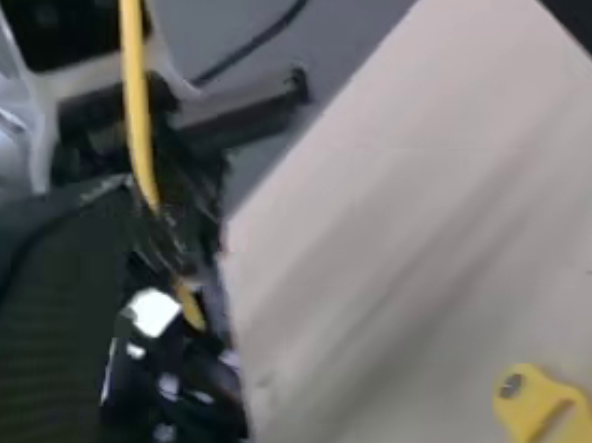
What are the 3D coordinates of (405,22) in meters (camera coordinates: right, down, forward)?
(0.100, -0.179, 0.756)

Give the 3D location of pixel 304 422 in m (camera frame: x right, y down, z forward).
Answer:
(0.005, 0.095, 0.423)

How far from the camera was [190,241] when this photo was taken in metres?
0.267

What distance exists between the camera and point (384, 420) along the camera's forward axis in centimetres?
36.4

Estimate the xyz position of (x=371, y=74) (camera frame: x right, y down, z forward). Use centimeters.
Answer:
(6.6, -12.8, 74.0)

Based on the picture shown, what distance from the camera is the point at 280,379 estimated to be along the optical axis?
1.566 ft

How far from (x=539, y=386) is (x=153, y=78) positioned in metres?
0.163

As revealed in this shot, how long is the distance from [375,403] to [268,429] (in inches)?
3.55

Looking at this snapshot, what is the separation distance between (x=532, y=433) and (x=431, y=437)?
0.054 meters

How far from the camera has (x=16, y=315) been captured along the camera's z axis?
71 mm

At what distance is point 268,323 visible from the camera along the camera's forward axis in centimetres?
54.9

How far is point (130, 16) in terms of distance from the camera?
0.232 meters

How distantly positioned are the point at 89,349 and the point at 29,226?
17 mm

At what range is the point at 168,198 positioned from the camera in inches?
10.04

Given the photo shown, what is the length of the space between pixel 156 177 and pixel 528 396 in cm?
14.6

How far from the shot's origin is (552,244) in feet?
1.125

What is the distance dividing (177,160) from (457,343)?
0.508 ft

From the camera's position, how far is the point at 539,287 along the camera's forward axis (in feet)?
1.088
